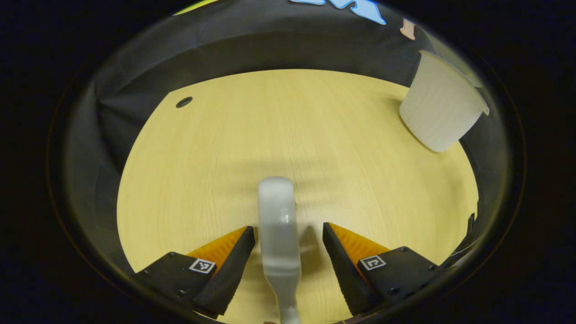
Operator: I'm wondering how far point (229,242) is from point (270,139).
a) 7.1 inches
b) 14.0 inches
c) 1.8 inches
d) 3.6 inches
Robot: a
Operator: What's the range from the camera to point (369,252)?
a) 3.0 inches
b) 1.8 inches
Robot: a
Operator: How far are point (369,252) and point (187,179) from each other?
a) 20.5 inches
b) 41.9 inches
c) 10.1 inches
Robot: c
